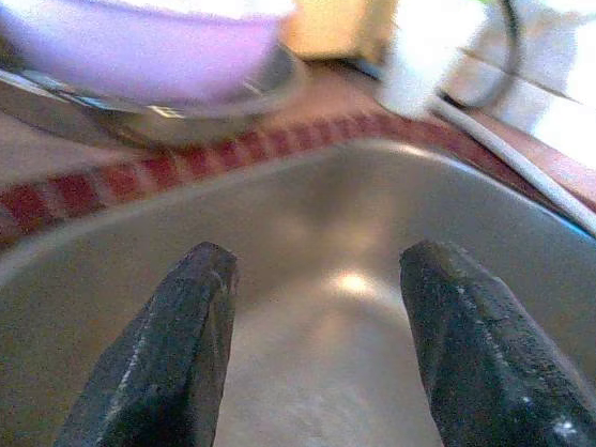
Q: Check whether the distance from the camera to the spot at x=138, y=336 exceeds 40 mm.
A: yes
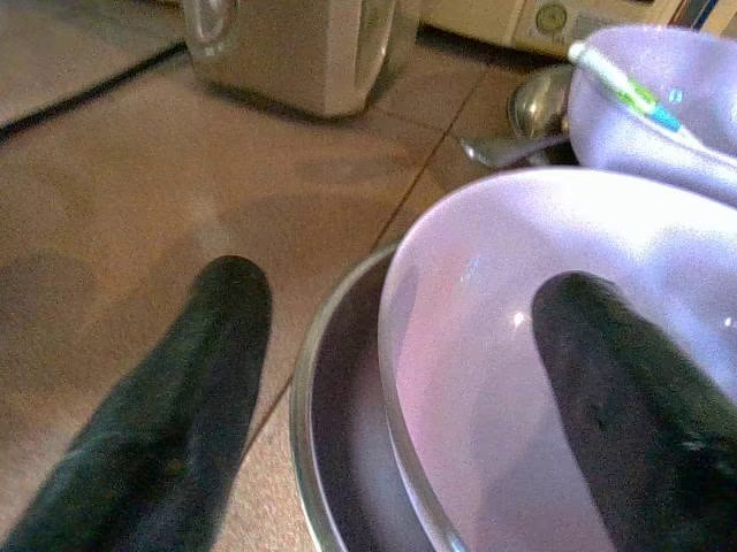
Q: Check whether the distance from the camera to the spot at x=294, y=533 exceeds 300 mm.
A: no
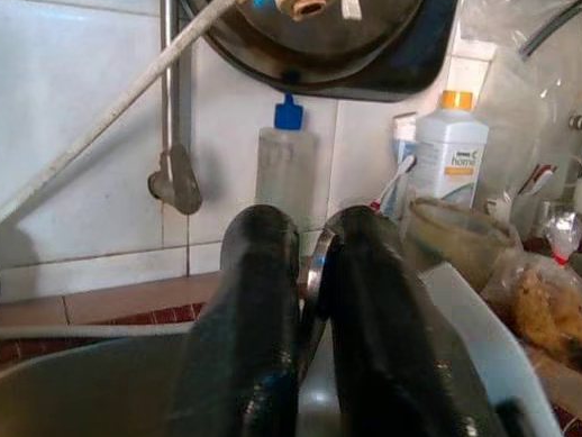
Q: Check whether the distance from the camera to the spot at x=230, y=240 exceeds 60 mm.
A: yes
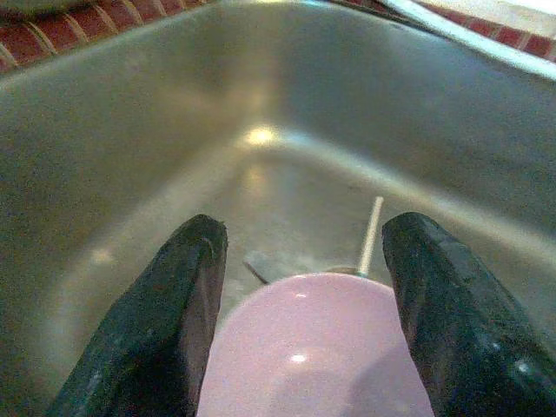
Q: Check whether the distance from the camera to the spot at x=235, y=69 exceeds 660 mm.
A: no
